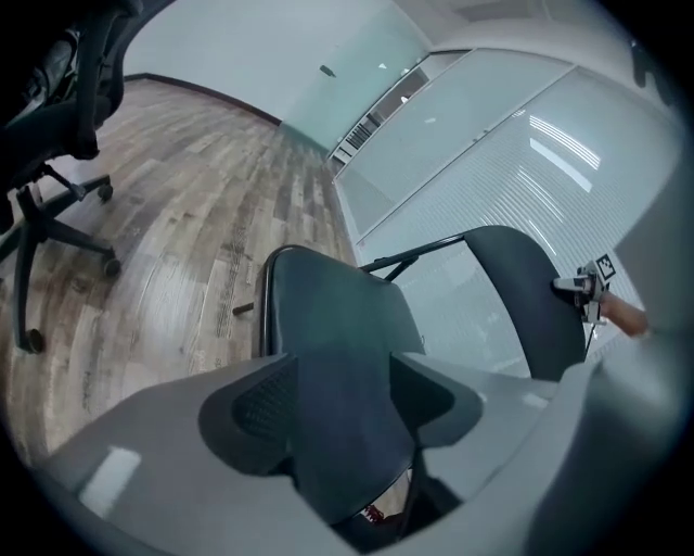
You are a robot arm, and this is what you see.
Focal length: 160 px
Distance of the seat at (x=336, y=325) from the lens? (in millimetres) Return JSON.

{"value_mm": 175}

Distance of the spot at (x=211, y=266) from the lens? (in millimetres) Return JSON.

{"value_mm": 468}

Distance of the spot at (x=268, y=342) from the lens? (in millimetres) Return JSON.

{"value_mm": 129}

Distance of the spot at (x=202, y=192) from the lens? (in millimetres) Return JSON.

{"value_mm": 551}

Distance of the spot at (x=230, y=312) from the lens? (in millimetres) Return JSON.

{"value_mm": 447}

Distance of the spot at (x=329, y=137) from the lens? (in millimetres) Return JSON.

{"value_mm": 1869}

